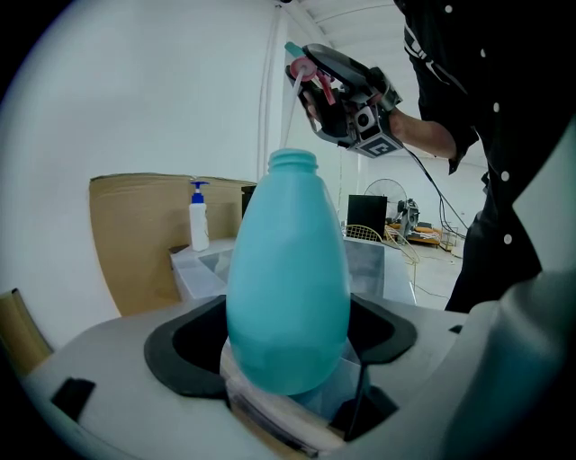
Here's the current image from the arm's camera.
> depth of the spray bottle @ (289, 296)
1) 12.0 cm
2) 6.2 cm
2) 6.2 cm
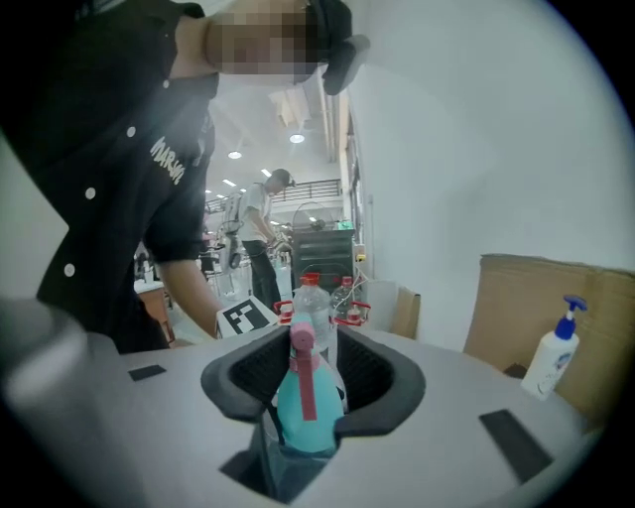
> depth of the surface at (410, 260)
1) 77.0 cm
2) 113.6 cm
1) 77.0 cm
